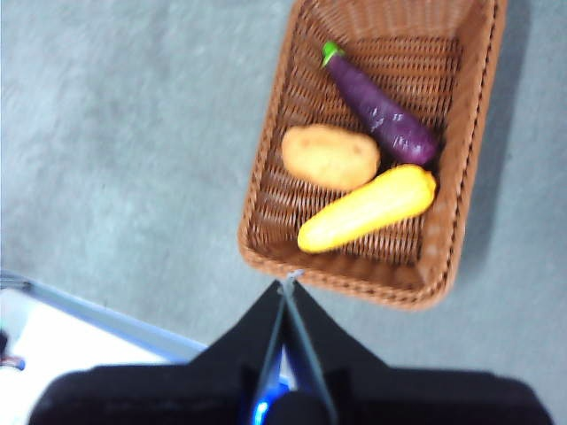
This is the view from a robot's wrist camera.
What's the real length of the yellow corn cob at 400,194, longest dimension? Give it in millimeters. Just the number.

129

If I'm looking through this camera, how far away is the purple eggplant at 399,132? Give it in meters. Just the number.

0.347

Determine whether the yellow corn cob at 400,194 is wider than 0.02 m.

Yes.

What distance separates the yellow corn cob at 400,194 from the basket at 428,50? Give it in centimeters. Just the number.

16.3

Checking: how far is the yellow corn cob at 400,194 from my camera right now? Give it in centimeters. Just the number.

33.7

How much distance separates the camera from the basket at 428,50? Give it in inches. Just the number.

15.7

